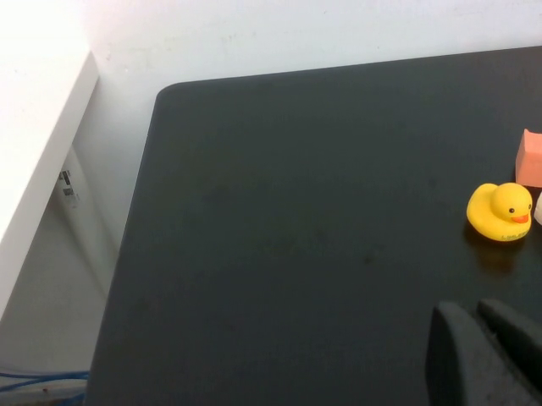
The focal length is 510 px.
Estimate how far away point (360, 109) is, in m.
0.56
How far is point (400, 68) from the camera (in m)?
0.63
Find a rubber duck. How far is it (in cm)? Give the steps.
Pixel: (497, 209)
Edges: (499, 185), (499, 240)
Span in the image = 240 - 185 = 55 px
Physical span ≈ 4.1 cm
Depth = focal length · physical span / span in the image = 510 · 4.1 / 55 = 38.0 cm
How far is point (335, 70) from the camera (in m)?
0.63
